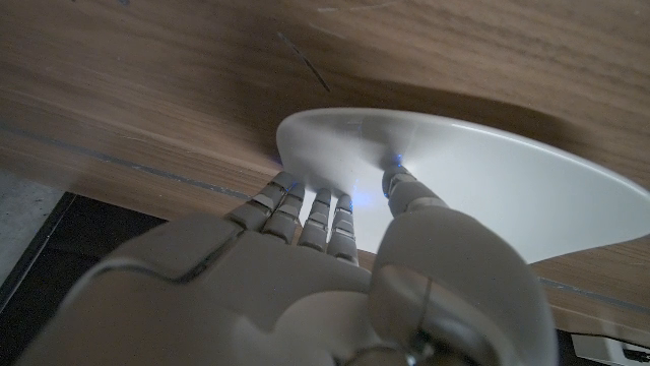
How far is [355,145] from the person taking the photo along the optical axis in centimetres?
12.0

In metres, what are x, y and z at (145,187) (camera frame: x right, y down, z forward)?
(-0.199, -0.003, 0.245)

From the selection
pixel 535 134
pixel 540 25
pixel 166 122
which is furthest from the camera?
pixel 166 122

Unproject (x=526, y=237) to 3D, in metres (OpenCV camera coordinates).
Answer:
(0.137, 0.030, 0.156)

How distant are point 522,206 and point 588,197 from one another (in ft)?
0.086

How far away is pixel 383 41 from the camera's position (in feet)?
0.288

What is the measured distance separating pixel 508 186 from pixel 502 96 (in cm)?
5.0

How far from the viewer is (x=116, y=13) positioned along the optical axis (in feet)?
0.331

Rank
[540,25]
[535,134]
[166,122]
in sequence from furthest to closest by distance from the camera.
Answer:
[166,122]
[535,134]
[540,25]

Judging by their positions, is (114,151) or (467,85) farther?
(114,151)

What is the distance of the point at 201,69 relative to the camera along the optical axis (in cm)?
11.4

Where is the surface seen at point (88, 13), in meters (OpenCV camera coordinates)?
(-0.110, -0.075, 0.103)

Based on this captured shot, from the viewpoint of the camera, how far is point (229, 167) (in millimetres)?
180

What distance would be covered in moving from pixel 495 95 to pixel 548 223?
0.096m

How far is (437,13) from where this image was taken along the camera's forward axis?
0.078m

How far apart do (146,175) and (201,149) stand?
0.322ft

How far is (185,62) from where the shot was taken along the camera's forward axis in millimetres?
113

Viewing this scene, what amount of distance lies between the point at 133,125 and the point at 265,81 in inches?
4.75

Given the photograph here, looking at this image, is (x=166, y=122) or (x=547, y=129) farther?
(x=166, y=122)

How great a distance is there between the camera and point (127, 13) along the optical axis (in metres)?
0.100

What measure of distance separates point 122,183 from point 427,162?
1.011 ft

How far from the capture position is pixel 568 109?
93 mm
